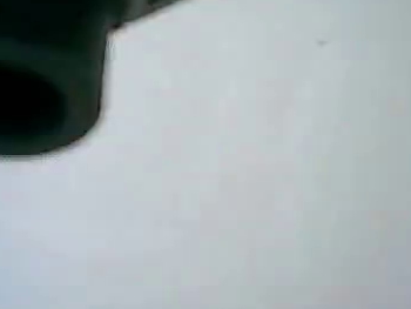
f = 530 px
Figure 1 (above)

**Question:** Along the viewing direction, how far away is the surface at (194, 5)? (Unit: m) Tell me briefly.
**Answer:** Estimated at 0.258 m.

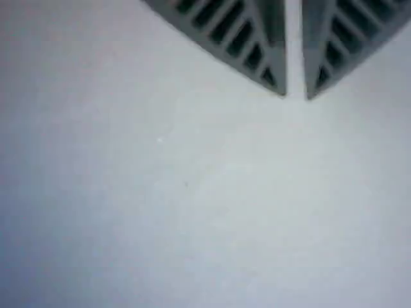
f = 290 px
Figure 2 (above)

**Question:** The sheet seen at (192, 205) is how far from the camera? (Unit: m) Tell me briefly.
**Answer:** Around 0.166 m.

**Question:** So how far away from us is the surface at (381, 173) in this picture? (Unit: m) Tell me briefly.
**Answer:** 0.175 m from the camera.

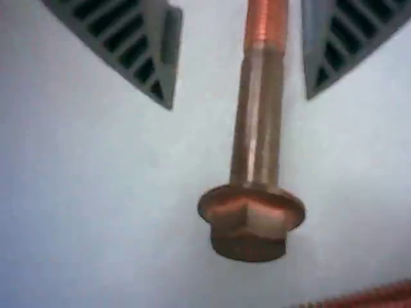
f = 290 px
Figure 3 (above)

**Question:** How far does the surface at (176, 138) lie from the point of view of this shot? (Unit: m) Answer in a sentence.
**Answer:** That's 0.149 m.

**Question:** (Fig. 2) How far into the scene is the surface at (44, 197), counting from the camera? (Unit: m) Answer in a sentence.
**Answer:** The camera is 0.164 m from the surface at (44, 197).

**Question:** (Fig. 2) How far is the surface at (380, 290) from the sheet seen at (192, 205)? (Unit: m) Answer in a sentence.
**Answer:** It's about 0.110 m.

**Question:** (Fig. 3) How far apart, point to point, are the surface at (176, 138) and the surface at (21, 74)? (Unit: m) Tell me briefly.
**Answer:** ~0.078 m

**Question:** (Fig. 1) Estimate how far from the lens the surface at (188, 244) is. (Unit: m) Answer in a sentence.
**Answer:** Its depth is about 0.266 m.

